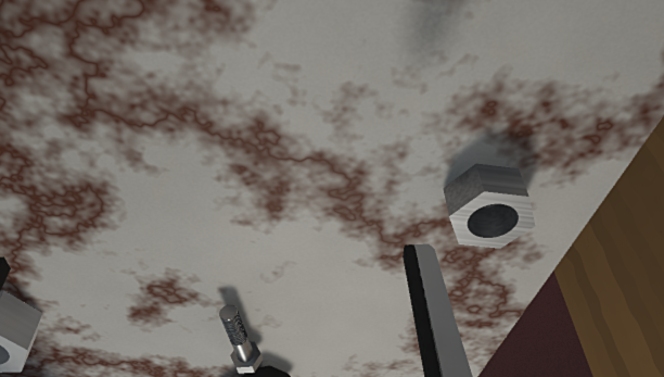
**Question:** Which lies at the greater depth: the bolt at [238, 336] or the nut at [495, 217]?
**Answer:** bolt

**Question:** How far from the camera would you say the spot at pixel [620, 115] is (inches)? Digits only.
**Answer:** 5.3

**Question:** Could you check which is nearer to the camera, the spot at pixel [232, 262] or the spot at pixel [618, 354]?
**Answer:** spot at pixel [232, 262]

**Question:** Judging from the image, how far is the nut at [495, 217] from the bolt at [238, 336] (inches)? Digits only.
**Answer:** 3.5

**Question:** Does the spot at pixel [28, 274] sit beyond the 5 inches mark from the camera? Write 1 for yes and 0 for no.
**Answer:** 1

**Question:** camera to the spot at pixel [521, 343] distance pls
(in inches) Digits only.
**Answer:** 61.9

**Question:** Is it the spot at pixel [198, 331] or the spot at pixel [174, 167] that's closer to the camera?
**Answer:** spot at pixel [174, 167]

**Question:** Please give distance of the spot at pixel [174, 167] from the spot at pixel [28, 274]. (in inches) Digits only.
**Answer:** 2.7

